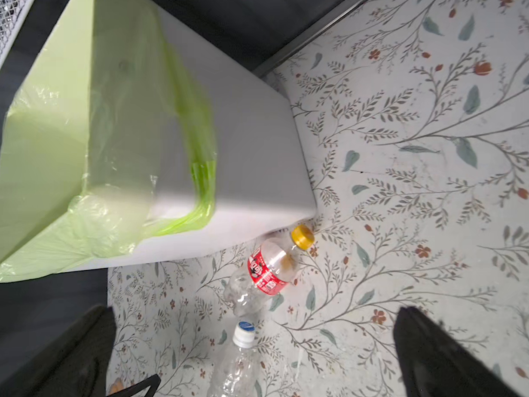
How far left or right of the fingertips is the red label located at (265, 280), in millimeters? 17mm right, more or less.
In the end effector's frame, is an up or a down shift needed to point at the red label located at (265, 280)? It's down in the gripper's frame.
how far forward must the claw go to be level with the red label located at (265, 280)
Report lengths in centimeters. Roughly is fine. About 21cm, forward only.
